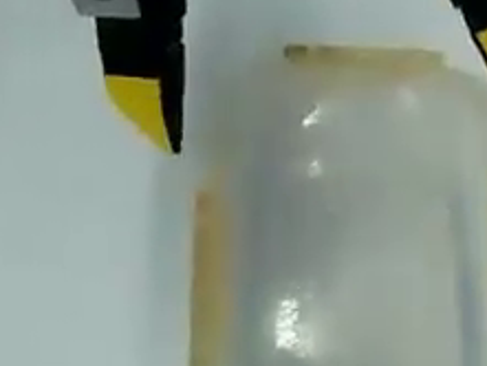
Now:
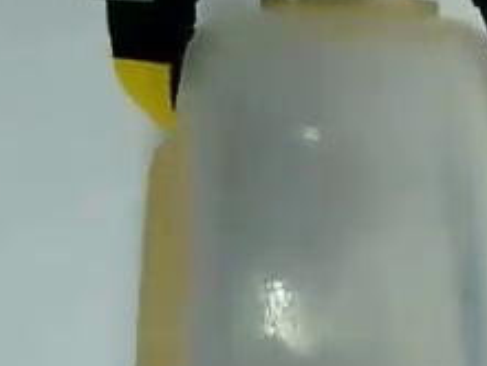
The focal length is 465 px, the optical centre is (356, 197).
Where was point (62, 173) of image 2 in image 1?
[79, 197]
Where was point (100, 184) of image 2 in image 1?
[116, 207]
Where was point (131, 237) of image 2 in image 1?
[147, 256]
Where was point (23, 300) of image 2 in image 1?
[47, 318]
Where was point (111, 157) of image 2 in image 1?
[125, 182]
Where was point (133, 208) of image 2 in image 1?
[148, 229]
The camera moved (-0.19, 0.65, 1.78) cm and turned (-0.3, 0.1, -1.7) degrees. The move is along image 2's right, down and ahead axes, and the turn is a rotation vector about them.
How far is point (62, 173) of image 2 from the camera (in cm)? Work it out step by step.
Match in image 1: (79, 197)
Lens distortion: too large to triangulate
Estimated depth ≈ 18.5 cm
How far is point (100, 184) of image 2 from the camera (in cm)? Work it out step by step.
Match in image 1: (116, 207)
Lens distortion: too large to triangulate
Estimated depth ≈ 18.6 cm
